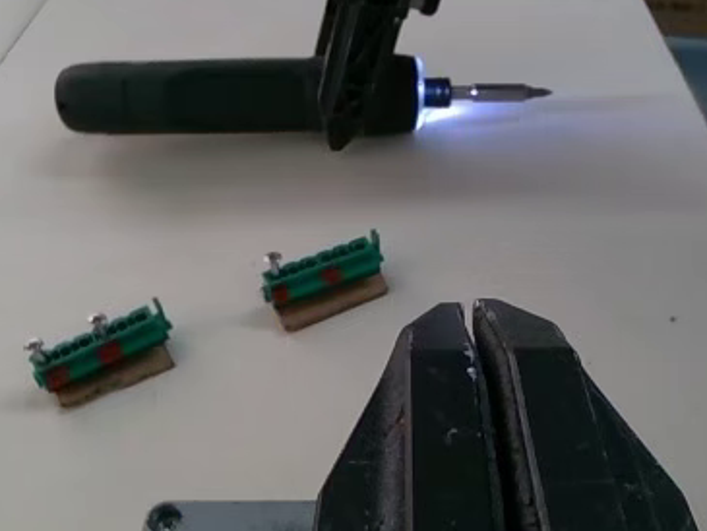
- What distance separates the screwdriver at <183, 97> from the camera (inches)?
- 14.0 in
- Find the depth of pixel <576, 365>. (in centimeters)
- 7.4 cm
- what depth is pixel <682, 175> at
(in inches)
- 13.9 in
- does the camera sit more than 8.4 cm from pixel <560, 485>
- No
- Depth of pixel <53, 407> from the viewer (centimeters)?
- 27.6 cm
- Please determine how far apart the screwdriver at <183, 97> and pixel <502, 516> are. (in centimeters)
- 32.1 cm
